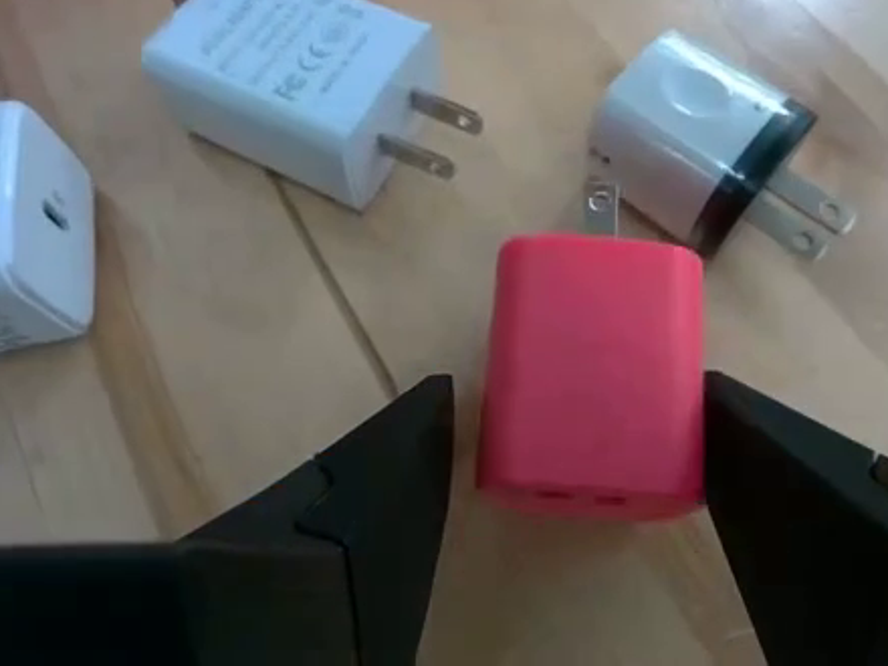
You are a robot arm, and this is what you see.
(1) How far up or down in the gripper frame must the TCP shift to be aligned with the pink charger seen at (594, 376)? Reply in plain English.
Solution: Roughly 1.2 centimeters up.
